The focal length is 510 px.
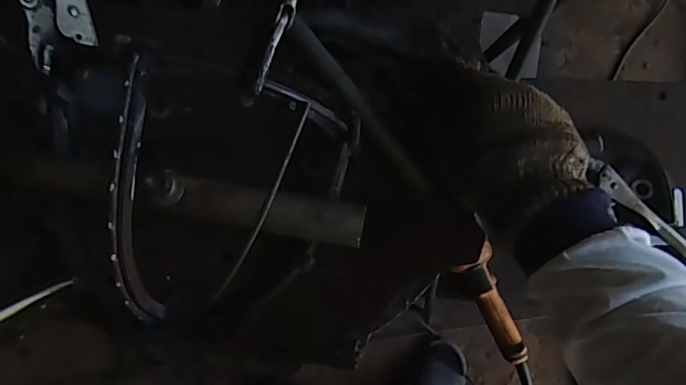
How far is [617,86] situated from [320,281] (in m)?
0.587

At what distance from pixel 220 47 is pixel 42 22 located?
0.154 meters

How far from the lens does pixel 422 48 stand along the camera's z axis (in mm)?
432

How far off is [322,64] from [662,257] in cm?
27.8

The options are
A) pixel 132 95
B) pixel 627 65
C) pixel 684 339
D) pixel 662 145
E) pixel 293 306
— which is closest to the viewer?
pixel 684 339

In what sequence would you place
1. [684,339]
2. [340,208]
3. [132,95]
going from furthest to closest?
[340,208]
[132,95]
[684,339]

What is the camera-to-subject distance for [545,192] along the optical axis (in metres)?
0.336

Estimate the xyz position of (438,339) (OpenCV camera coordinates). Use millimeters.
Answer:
(219, 337, 1179)

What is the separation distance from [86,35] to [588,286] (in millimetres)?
378

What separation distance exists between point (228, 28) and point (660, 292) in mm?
401

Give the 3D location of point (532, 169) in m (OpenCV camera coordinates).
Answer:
(0.127, -0.015, 0.346)

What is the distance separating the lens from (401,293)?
413 mm

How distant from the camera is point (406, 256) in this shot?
1.347 ft

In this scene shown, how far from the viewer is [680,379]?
0.262 metres

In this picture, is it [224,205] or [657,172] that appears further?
[657,172]

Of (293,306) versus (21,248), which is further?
(21,248)

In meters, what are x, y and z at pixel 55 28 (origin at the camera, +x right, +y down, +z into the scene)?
(-0.199, -0.113, 0.354)

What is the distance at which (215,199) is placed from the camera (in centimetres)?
38.5

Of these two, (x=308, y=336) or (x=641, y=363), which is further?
(x=308, y=336)

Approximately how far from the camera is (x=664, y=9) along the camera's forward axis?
127.1 centimetres

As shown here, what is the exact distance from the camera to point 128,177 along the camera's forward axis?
0.326m

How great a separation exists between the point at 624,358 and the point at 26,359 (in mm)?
1381

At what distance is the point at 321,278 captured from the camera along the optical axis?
1.363 feet
